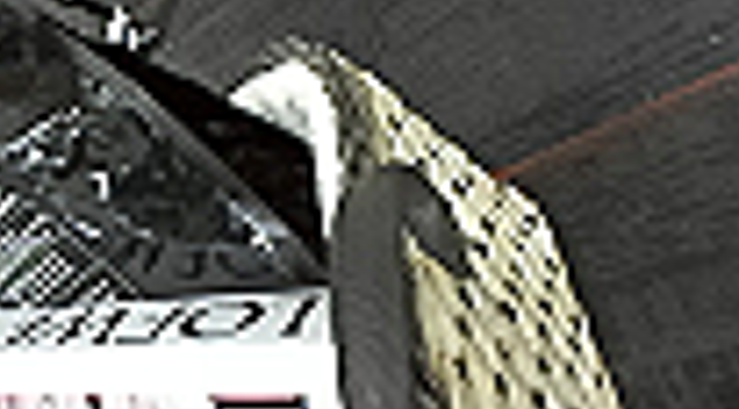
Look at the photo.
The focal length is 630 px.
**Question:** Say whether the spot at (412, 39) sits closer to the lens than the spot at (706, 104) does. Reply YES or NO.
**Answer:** NO

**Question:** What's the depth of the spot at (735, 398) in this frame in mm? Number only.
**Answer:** 635

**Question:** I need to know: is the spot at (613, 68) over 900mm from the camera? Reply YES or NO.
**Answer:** NO

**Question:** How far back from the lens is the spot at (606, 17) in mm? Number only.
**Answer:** 742

